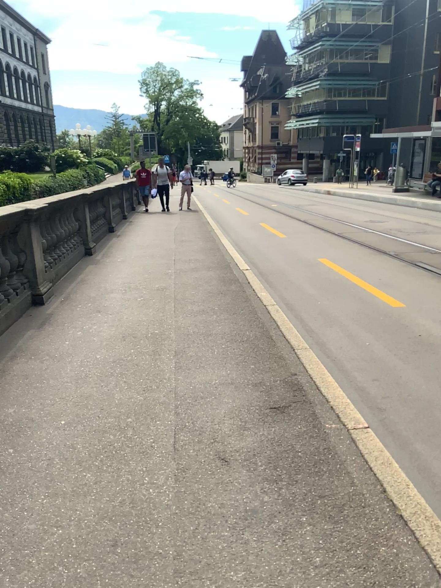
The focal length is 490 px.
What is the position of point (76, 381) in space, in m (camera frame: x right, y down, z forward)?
(-1.00, 0.65, 3.39)

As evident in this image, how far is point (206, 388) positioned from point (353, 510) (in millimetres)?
1392

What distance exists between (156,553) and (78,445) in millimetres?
909

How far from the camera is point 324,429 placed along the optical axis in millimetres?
2805

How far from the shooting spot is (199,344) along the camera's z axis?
4.12m

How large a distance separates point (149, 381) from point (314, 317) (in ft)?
7.15

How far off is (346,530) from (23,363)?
265 cm

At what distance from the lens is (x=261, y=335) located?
14.3 ft

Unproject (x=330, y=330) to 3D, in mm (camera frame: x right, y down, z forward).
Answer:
(1068, 415, 4676)

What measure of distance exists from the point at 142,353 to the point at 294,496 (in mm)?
1970

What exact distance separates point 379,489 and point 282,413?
0.81 metres

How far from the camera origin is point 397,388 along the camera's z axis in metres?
3.50

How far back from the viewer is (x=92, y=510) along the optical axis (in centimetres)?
214

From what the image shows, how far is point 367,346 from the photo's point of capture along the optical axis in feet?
14.1

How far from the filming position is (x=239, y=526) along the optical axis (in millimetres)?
2053

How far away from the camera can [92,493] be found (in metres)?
2.25

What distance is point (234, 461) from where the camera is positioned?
2.50m

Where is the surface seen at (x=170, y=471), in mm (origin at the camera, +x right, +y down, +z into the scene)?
(-247, 914, 2426)
